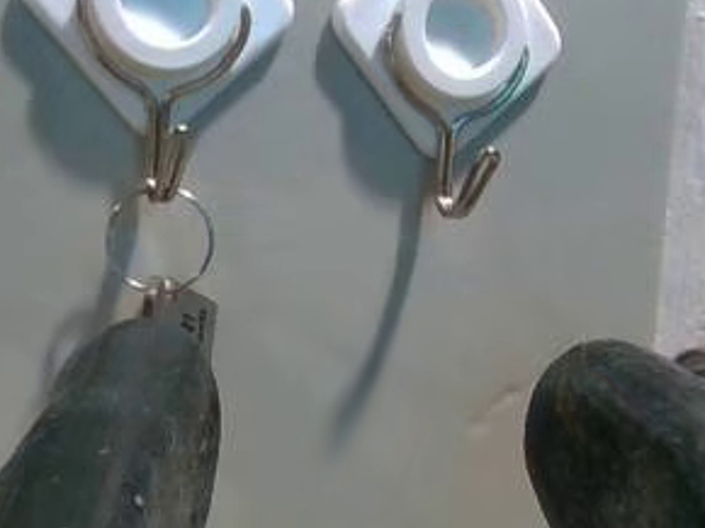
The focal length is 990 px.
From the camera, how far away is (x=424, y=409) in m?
0.21

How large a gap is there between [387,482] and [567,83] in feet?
0.31

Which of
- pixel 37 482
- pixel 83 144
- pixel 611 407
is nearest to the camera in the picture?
pixel 37 482

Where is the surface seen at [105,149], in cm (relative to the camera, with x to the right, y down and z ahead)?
(-4.6, -2.1, 18.1)

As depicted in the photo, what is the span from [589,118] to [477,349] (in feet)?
0.19

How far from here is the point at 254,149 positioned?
0.19m

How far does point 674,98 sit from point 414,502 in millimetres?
110

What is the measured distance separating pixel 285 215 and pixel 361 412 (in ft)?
0.15

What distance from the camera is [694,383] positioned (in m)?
0.09

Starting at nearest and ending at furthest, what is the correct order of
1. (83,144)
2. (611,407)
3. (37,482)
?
1. (37,482)
2. (611,407)
3. (83,144)

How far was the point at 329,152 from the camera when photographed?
0.20m

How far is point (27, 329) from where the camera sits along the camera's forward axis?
0.586 ft

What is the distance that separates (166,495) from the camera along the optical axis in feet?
0.24

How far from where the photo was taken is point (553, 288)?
0.22m

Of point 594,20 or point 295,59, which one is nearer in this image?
point 295,59

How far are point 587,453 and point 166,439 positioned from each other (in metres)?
0.04

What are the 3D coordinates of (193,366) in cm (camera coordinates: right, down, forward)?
(-1.5, 1.0, 9.4)

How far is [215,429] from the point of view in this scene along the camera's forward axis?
10.0cm

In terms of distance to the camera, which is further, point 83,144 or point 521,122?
point 521,122

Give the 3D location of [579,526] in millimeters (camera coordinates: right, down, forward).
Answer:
(21, 25, 93)

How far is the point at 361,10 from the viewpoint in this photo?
194 millimetres

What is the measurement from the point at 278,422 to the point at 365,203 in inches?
1.89

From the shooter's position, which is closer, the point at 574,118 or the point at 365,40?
the point at 365,40
